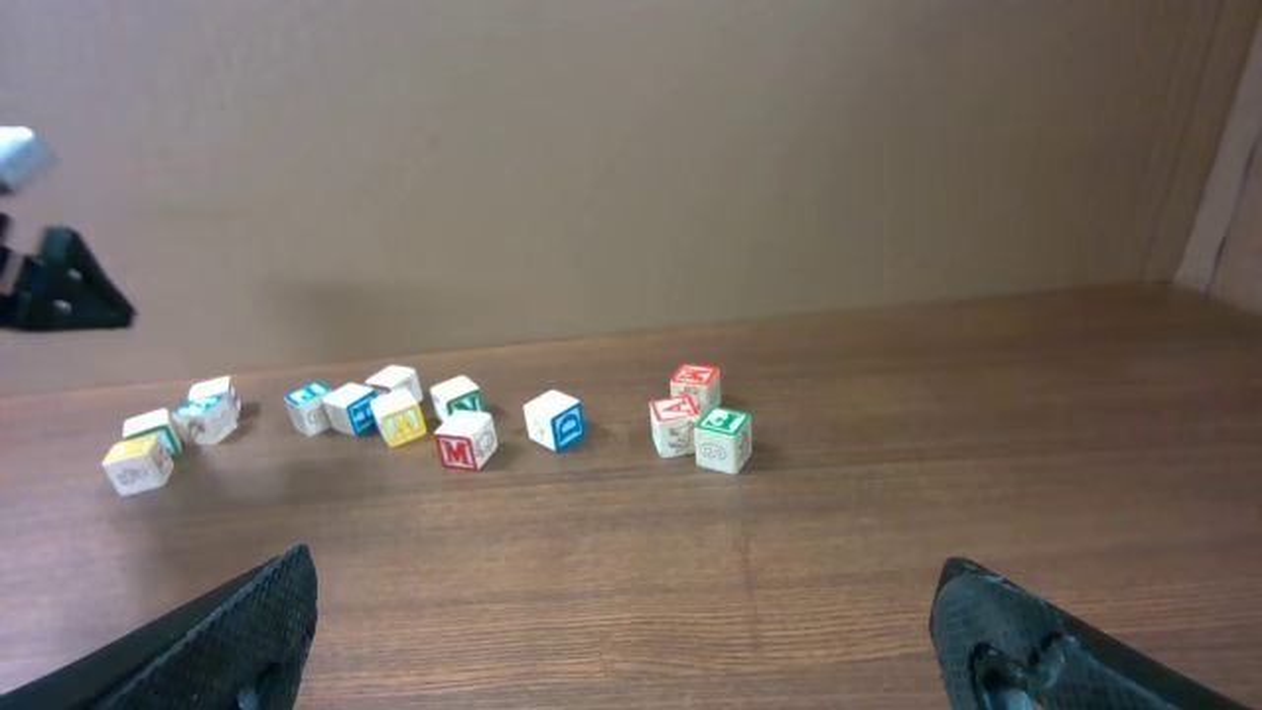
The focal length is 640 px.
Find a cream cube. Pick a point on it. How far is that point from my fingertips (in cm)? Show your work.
Where the fingertips would meet: at (623, 588), depth ≈ 9.5 cm
Cream cube: at (139, 462), depth ≈ 46.2 cm
Ahead = object depth - fingertip depth = 46.2 - 9.5 = 36.7 cm
Right of the fingertips ≈ -35.4 cm
Down from the fingertips ≈ 4.4 cm
Distance = √(ahead² + right² + down²) = √(36.7² + (-35.4)² + 4.4²) = 51.2 cm
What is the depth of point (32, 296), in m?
0.362
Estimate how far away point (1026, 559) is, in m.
0.330
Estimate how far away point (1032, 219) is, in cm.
60.7
